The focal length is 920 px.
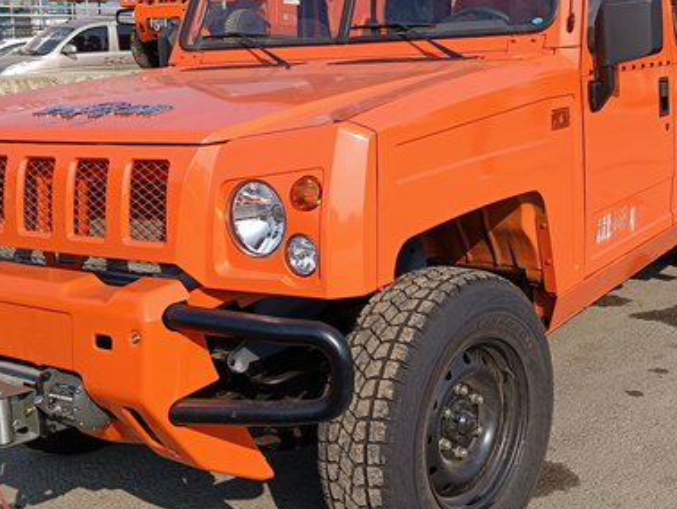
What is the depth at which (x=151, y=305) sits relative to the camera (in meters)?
2.45

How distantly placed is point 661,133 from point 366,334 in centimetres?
208

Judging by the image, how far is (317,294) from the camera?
239cm

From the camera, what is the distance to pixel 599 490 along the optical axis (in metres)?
3.35

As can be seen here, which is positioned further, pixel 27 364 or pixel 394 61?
pixel 394 61

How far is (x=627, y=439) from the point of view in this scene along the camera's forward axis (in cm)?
374

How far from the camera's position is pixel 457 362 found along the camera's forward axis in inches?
113

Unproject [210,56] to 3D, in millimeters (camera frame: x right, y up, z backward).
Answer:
(-565, 876, -4071)

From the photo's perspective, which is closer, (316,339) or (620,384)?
(316,339)

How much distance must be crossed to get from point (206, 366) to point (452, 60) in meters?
1.50

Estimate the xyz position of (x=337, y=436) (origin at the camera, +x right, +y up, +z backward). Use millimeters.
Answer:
(0, -496, -2568)

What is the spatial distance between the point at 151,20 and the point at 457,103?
12.1 meters

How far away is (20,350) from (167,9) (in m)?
11.9

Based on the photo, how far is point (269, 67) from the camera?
3728mm

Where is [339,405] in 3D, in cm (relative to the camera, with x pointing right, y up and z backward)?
(0, -38, -239)

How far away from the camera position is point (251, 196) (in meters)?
2.47

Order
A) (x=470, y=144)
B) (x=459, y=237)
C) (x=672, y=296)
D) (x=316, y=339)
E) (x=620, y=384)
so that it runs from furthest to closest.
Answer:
(x=672, y=296)
(x=620, y=384)
(x=459, y=237)
(x=470, y=144)
(x=316, y=339)

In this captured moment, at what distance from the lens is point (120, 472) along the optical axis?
12.4ft

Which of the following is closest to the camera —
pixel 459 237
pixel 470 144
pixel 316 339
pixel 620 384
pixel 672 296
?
pixel 316 339

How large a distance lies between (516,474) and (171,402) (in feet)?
3.92

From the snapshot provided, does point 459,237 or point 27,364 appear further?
point 459,237

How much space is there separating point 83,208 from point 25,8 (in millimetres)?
26634

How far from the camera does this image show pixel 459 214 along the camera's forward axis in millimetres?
2755
